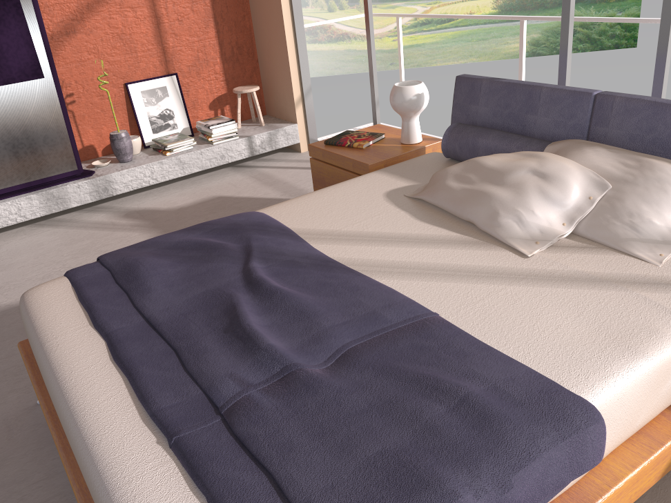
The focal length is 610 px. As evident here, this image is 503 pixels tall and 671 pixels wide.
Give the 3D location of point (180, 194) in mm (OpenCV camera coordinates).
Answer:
(-1250, -462, 4936)

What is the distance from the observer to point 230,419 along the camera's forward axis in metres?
1.53

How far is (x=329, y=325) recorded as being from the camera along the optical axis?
186 centimetres

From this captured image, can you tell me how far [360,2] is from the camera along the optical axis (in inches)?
817

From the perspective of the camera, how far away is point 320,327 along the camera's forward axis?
1850 millimetres

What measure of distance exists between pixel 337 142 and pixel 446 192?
125cm

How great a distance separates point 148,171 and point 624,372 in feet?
13.4

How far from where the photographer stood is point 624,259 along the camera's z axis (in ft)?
6.88

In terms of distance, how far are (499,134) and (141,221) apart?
8.94 ft

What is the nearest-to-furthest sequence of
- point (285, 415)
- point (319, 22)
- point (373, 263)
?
1. point (285, 415)
2. point (373, 263)
3. point (319, 22)

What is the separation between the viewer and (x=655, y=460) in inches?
65.4

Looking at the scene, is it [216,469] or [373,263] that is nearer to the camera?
[216,469]

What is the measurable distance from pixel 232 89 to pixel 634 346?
4.71 meters

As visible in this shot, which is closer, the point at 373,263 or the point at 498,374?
the point at 498,374

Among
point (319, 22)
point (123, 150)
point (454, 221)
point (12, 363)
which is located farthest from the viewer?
point (319, 22)

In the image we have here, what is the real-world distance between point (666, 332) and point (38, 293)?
7.09 feet

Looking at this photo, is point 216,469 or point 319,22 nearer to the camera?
point 216,469

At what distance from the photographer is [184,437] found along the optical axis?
4.91 ft

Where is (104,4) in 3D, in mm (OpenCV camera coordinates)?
(-1826, -1954, 4842)

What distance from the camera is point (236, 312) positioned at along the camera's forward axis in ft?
6.33

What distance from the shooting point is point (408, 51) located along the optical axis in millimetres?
21311

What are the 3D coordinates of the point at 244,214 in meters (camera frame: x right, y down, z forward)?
(-0.41, -0.17, 2.78)

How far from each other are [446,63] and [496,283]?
68.0 ft
